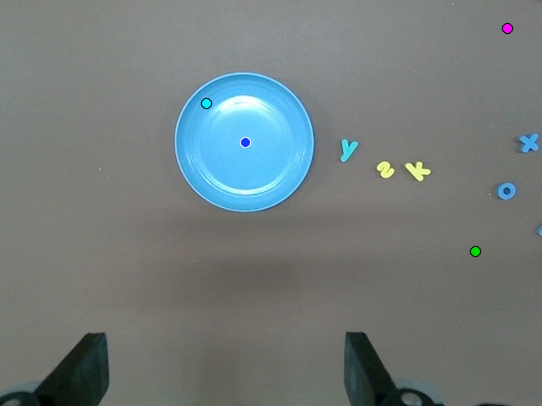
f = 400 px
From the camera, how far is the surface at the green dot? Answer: About 24.5 inches
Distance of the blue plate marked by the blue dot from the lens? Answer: About 22.9 inches
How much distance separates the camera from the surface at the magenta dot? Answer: About 21.9 inches
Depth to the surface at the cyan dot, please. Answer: About 22.3 inches
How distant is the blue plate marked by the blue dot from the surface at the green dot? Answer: About 15.2 inches
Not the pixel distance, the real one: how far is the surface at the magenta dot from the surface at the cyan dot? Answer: About 16.9 inches
